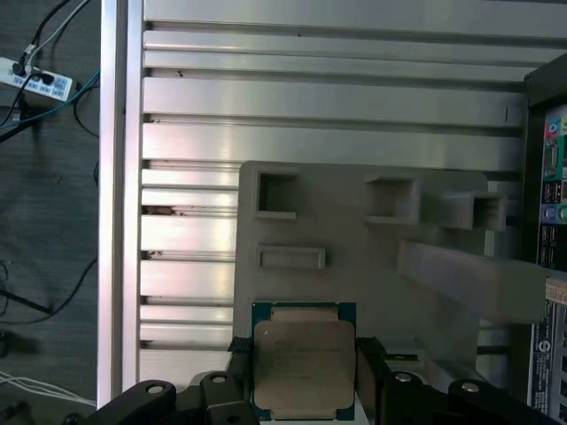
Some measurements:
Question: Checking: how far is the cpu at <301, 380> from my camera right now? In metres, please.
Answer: 0.141

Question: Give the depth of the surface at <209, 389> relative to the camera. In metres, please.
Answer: 0.101

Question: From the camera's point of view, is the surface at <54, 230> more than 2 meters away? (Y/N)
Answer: N

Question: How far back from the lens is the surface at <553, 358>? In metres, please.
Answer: 0.297

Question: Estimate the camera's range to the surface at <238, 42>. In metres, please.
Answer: 0.301

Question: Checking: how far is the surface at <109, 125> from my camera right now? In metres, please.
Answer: 0.299

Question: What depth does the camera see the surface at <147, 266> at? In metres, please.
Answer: 0.305

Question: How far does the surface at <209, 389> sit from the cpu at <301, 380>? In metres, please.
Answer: 0.052

